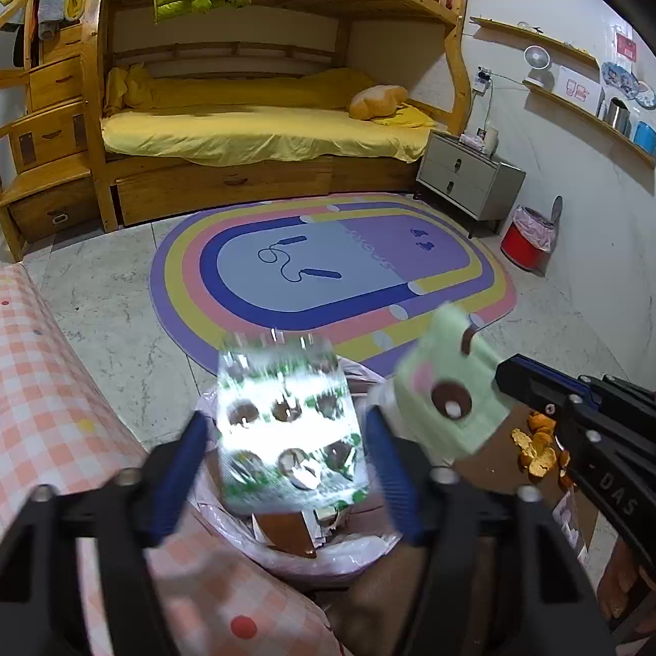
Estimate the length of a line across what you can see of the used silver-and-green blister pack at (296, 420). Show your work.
Real size ≈ 5.3 cm
Edges: (217, 427), (355, 416)
Size in pixels = √((355 − 217)² + (427 − 416)²) = 138 px
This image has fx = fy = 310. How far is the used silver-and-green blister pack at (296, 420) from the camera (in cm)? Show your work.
Distance = focal length × real size / size in pixels = 310 × 5.3 / 138 = 11.9 cm
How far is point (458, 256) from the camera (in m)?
1.18
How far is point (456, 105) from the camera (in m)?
1.26
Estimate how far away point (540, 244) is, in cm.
107.4
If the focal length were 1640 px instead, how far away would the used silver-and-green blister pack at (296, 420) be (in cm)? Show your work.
Distance = focal length × real size / size in pixels = 1640 × 5.3 / 138 = 63.0 cm
